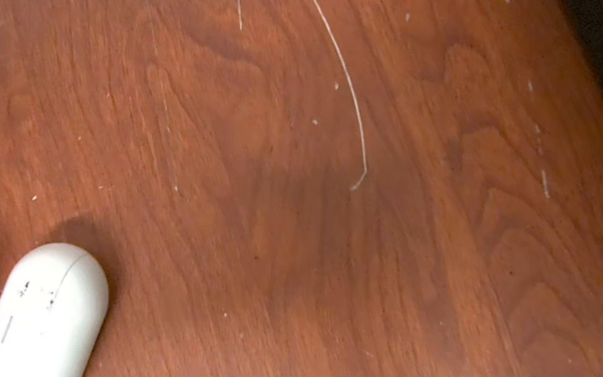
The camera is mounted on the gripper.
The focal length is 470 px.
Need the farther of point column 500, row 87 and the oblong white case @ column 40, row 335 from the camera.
point column 500, row 87
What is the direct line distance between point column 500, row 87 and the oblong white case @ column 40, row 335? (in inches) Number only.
7.7
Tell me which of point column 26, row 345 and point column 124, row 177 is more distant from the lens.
point column 124, row 177
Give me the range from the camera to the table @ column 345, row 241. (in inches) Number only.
7.3
